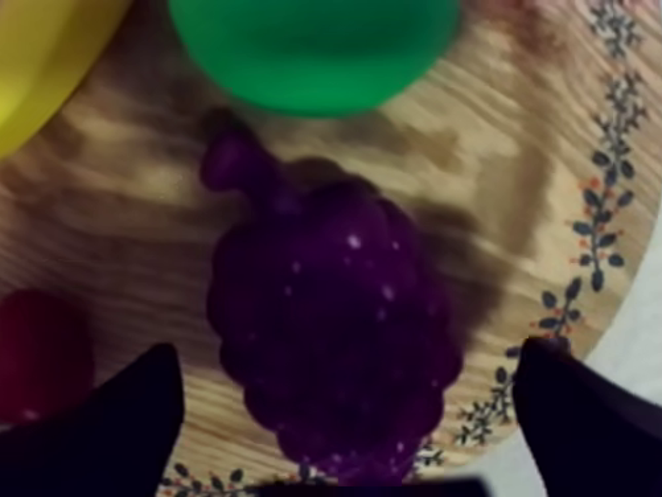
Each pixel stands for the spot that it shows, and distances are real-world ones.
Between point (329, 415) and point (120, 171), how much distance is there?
102 mm

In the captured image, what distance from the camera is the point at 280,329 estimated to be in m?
0.128

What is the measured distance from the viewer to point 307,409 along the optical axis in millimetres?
135

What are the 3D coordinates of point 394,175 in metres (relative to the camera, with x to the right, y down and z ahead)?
(0.021, -0.024, 0.166)

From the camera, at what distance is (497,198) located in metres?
0.169

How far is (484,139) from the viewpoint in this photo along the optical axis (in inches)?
6.36

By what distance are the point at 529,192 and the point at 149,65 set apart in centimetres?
13.3

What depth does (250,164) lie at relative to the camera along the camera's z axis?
0.402 ft

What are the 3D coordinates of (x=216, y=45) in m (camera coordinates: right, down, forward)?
(-0.024, -0.043, 0.099)

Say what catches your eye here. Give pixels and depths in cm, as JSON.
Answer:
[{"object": "grapes", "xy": [331, 345], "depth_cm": 12.9}, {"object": "green pear", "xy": [311, 48], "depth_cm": 9.7}, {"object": "small red fruit", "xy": [25, 358], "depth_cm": 13.5}]

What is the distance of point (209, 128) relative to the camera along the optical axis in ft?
0.511

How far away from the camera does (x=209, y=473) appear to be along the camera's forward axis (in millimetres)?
198

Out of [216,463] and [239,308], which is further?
[216,463]

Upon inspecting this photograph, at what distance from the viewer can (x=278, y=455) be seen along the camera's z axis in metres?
0.197

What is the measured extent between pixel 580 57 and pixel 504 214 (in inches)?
2.42

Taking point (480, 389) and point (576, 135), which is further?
point (480, 389)

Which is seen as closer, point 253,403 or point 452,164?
point 253,403

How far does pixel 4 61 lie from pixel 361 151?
0.112m
